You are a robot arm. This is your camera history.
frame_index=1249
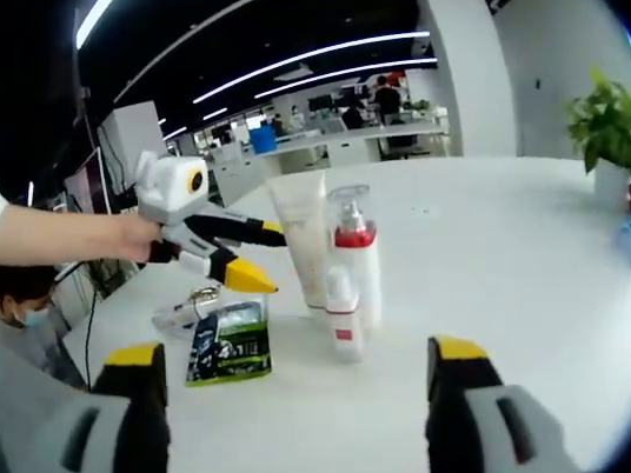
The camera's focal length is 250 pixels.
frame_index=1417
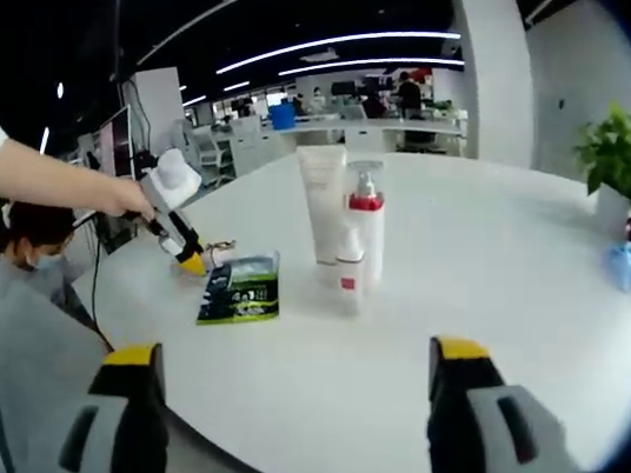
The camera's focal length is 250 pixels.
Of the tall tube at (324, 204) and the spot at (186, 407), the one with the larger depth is the tall tube at (324, 204).
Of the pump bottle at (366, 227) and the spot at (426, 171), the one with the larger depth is the spot at (426, 171).
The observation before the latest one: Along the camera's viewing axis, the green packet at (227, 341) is 29 centimetres out.
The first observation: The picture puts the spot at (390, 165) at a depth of 96 centimetres.
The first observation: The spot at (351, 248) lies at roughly 22 centimetres from the camera.
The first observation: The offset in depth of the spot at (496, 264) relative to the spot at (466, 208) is -18 centimetres.
